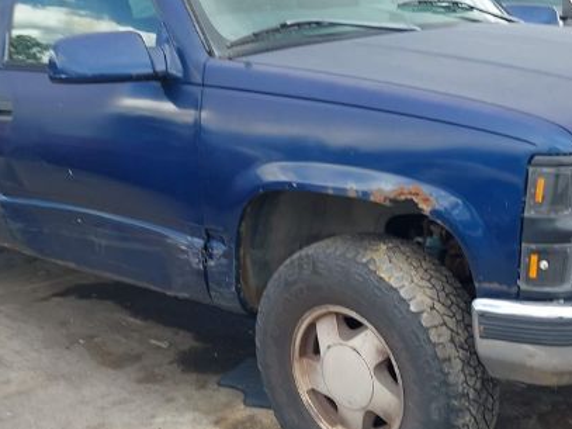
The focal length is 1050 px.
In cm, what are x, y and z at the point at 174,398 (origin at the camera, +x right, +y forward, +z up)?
(-46, 439, -77)

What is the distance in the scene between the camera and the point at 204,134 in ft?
11.9

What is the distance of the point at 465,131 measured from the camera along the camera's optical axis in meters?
2.91

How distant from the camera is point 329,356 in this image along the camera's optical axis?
340 cm

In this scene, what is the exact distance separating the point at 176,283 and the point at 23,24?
54.2 inches

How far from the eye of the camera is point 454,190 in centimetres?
293

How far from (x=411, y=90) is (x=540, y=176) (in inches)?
20.6

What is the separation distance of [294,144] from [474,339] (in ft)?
2.73

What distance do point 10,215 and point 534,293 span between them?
264 cm

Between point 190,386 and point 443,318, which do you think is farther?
point 190,386

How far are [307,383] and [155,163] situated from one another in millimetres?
963

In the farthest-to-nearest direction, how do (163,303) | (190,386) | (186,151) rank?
(163,303) → (190,386) → (186,151)

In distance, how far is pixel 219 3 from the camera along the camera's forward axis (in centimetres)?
384

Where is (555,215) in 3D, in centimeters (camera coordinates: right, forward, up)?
(72, 278, 0)

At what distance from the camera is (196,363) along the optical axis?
479 cm

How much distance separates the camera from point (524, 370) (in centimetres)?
289

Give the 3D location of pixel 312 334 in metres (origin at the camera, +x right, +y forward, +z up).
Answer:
(0.09, 3.50, -0.40)

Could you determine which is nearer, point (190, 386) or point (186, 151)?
point (186, 151)

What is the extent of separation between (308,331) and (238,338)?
1640mm

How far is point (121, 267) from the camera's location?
4.20 metres

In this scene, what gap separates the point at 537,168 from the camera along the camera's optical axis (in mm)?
2779

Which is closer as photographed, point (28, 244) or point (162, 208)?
point (162, 208)

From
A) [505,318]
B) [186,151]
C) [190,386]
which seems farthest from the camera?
[190,386]
